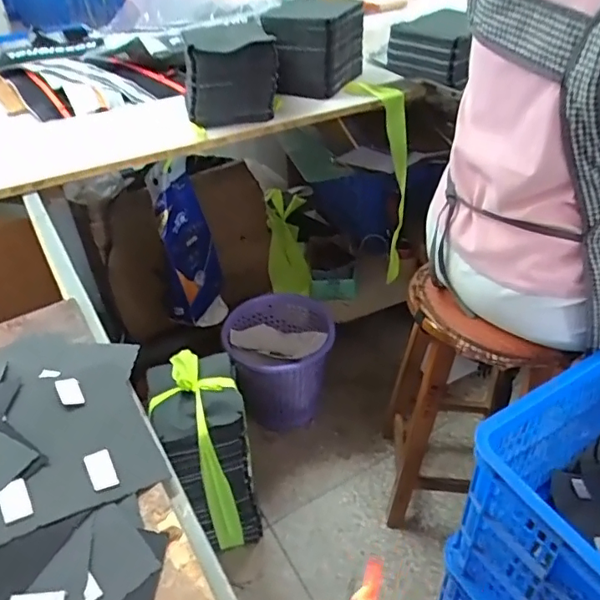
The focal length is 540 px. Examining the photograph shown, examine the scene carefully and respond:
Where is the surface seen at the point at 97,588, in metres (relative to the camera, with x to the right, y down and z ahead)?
(-0.149, 0.212, 0.395)

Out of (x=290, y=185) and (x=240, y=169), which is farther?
(x=290, y=185)

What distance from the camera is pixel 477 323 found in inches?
33.75

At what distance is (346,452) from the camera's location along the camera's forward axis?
1.406m

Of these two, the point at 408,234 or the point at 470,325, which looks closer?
the point at 470,325

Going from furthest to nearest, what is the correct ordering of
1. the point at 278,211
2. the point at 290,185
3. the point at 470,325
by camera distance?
the point at 290,185, the point at 278,211, the point at 470,325

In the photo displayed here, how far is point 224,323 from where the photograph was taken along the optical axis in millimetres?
1490

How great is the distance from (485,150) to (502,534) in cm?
52.3

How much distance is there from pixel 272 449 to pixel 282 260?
2.392 ft

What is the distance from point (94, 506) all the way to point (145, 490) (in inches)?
1.66

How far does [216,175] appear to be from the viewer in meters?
1.782

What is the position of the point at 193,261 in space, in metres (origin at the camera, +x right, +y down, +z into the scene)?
(-0.284, -0.101, 1.434)

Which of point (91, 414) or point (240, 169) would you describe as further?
point (240, 169)

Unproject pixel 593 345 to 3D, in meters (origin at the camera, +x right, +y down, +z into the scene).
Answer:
(0.425, 0.066, 0.778)

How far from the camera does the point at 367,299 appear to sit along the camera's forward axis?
161.3cm

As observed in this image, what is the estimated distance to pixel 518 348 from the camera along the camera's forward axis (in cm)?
82.6

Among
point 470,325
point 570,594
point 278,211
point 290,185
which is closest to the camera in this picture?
point 570,594

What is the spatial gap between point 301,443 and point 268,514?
0.691ft

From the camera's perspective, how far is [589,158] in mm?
621

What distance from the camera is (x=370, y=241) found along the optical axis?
68.98 inches

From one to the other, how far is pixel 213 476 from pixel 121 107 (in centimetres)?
98.9

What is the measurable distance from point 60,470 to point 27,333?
0.254 meters

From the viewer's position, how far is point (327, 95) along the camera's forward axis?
1303 millimetres
